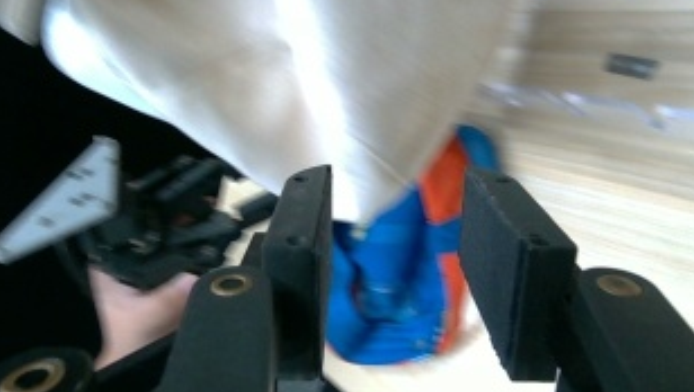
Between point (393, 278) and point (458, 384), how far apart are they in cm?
8.0

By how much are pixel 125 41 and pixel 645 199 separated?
0.246 m

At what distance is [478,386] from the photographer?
1.021ft

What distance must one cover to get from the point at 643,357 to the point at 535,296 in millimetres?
19

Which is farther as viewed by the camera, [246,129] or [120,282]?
[120,282]

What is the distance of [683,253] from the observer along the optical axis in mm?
232

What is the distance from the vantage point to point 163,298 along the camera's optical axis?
339mm

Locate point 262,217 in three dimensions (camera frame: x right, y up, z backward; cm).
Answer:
(-5.7, -1.4, -33.3)

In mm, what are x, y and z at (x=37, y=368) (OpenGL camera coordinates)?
(-37, -20, -59)

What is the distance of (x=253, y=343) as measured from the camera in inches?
2.32

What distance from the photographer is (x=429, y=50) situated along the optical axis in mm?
173

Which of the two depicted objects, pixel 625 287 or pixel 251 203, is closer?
pixel 625 287

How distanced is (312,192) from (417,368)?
291mm

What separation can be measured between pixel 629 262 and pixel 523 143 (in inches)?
3.57

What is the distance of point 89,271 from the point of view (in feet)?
1.067

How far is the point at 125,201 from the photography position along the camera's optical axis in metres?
0.336

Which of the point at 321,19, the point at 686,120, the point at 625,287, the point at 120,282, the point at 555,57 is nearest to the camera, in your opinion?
the point at 625,287

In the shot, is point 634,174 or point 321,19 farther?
point 634,174

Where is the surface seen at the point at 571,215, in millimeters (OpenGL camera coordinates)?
(127, -11, -275)

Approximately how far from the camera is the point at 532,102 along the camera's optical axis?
296 mm

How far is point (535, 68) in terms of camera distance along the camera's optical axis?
0.296 meters

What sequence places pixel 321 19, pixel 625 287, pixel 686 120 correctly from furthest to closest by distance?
pixel 686 120 → pixel 321 19 → pixel 625 287

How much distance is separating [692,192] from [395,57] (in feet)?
0.553
